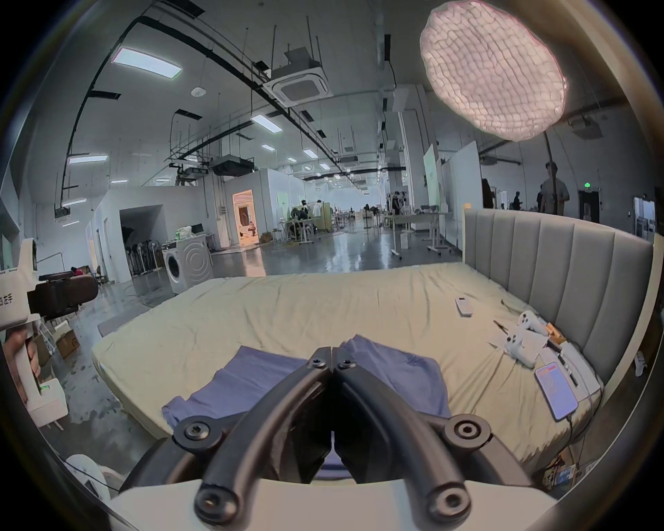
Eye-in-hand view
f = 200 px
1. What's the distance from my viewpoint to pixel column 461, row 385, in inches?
12.6
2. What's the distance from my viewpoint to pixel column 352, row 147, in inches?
283.2
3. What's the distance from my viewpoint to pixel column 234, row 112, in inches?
190.7
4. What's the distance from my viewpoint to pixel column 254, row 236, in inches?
295.1
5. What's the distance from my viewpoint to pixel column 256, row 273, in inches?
140.3
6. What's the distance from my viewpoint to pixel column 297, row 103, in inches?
119.2
